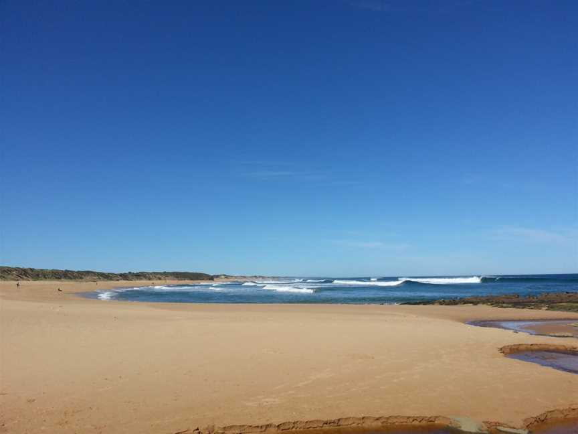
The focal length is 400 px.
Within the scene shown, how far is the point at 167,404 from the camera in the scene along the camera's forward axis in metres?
6.43

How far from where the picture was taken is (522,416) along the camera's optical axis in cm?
636

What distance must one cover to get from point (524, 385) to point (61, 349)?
10.5 m

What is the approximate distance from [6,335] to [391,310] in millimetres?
20520

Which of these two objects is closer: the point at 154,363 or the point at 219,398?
the point at 219,398

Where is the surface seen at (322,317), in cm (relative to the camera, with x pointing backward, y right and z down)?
(-1958, 163, 491)

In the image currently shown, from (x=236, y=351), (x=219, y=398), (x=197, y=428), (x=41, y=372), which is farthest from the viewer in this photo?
(x=236, y=351)

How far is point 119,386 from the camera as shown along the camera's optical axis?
23.8 ft

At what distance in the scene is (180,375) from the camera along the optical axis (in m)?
8.00

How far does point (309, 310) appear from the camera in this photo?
25.3m

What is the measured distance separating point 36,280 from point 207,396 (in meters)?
85.4

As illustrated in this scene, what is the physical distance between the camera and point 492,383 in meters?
7.90

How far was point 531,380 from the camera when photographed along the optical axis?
8.12 m

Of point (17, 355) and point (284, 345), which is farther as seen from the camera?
point (284, 345)

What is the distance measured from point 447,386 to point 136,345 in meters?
7.86

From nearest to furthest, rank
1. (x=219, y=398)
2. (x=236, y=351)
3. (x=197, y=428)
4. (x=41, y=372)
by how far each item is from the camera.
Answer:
(x=197, y=428) < (x=219, y=398) < (x=41, y=372) < (x=236, y=351)

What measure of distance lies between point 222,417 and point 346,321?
12.1 meters

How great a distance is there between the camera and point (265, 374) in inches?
322

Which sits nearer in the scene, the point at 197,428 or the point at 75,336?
the point at 197,428

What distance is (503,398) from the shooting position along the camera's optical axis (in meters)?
7.04

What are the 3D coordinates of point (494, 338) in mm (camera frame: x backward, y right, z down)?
(-12852, 6605, 3911)

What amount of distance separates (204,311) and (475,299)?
22.5 meters

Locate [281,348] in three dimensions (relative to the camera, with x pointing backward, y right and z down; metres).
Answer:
(-10.70, -0.19, 3.53)
